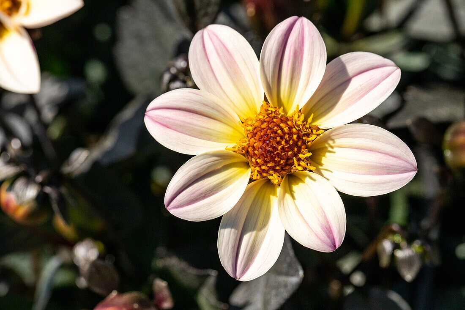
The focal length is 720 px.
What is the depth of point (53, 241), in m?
0.310
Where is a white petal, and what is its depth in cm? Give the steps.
Location: (363, 160)
Endpoints: (309, 149), (416, 169)
Size in pixels = sqrt((416 - 309)^2 + (169 - 149)^2) = 109 px
Real size ≈ 3.2 cm
Depth = focal length * real size / size in pixels = 720 * 3.2 / 109 = 21.1 cm
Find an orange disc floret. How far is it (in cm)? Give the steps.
Location: (277, 143)
Endpoints: (246, 157), (317, 126)
Size in pixels = sqrt((317 - 246)^2 + (157 - 126)^2) = 77 px
Real size ≈ 2.5 cm
Depth = focal length * real size / size in pixels = 720 * 2.5 / 77 = 23.4 cm
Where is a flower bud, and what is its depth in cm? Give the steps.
Location: (408, 263)
Endpoints: (403, 248), (412, 281)
Size in pixels = sqrt((412 - 403)^2 + (281 - 248)^2) = 34 px
Real size ≈ 1.1 cm
Depth = focal length * real size / size in pixels = 720 * 1.1 / 34 = 23.3 cm
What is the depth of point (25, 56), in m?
0.242
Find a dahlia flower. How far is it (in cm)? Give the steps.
Location: (277, 141)
Endpoints: (165, 200), (399, 75)
Size in pixels = sqrt((399 - 165)^2 + (200 - 75)^2) = 265 px
Real size ≈ 8.1 cm
Depth = focal length * real size / size in pixels = 720 * 8.1 / 265 = 22.0 cm
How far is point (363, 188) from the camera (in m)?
0.211
